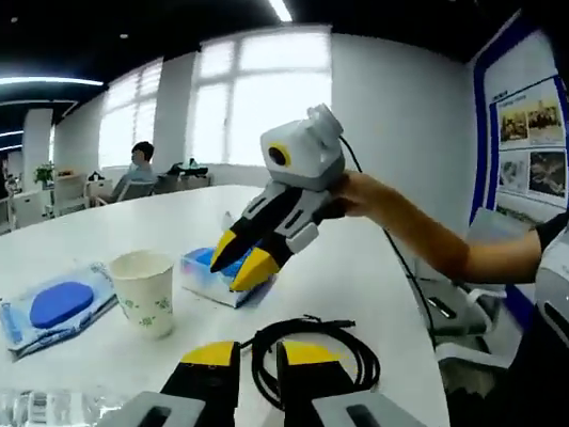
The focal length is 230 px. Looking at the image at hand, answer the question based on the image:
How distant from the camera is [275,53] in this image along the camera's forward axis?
84.78 inches

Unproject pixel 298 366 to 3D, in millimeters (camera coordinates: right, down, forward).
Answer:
(7, 62, 77)

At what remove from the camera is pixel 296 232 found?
0.211m

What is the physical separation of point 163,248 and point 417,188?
222.7 centimetres

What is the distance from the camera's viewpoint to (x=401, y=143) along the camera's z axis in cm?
195.0

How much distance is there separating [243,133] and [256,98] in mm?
442

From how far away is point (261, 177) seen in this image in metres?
2.438

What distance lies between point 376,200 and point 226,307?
23.3cm

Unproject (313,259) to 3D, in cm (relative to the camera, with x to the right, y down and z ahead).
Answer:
(6.1, 9.7, 46.7)

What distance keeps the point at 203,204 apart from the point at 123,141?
3427mm

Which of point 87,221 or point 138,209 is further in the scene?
point 138,209

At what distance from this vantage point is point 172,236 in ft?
1.690

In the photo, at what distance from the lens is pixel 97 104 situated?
124.80 inches

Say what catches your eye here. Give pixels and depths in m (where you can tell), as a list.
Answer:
- coiled black cable [337, 342]
- blue tissue pack [206, 274]
- clear bag [54, 307]
- round white table [87, 233]: 0.453 m
- clear water bottle [45, 422]
- paper cup [143, 291]: 0.171 m

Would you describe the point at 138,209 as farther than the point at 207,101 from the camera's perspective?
No

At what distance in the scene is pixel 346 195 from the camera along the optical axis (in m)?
0.251

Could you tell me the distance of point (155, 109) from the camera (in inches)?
107.62

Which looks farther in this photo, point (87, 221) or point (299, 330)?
point (87, 221)
